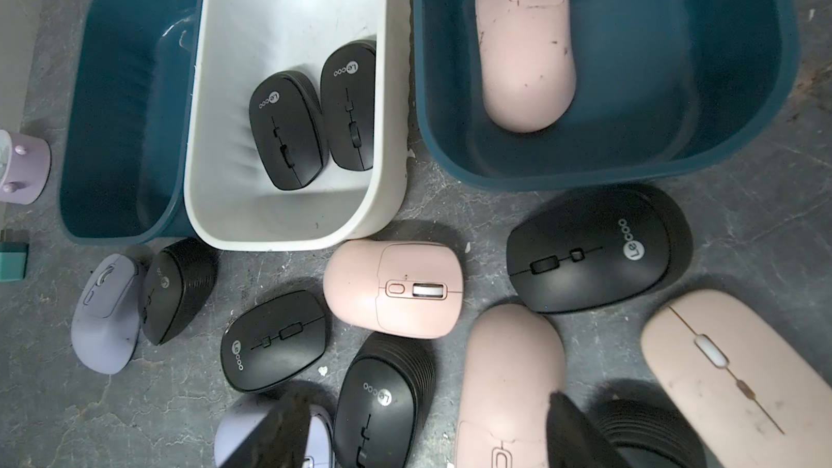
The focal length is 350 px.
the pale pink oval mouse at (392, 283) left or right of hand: left
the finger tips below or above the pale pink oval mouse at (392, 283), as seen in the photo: below
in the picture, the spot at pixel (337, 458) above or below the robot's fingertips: below
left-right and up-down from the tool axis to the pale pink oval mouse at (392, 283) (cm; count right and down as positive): -2.6, 4.9
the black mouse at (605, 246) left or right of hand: right
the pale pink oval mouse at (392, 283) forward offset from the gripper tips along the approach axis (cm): 11.5
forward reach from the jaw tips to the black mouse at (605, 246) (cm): 9.5
